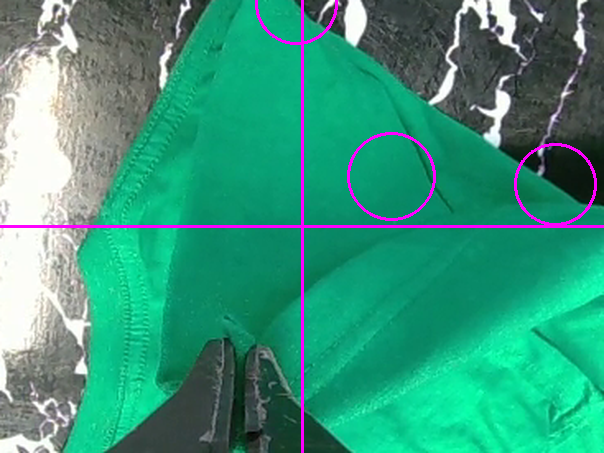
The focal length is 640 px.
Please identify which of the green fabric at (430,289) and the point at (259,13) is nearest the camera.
The point at (259,13).

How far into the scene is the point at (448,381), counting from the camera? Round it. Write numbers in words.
Twelve inches.

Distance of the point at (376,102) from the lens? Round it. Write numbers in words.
Ten inches.

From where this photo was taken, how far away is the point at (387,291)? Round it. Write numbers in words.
Eleven inches.

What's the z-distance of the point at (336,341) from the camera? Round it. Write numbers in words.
Eleven inches.

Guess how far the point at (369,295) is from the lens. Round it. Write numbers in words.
Eleven inches.

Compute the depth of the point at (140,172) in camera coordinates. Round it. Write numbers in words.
Ten inches.

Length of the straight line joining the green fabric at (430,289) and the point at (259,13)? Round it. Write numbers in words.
Five inches.

